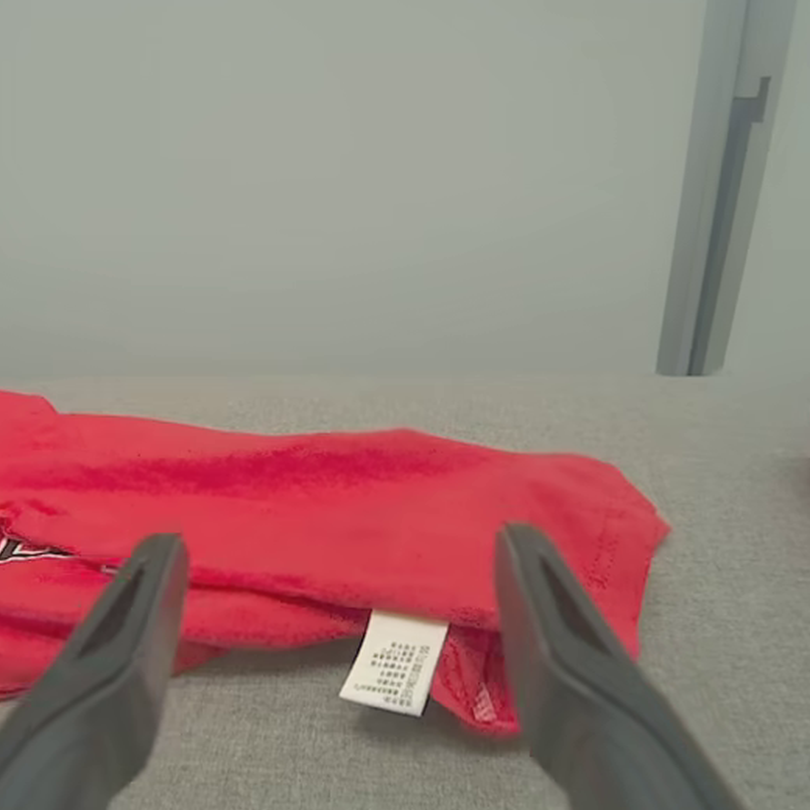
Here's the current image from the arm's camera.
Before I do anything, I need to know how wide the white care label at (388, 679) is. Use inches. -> around 0.9in
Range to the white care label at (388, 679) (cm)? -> around 22.1cm
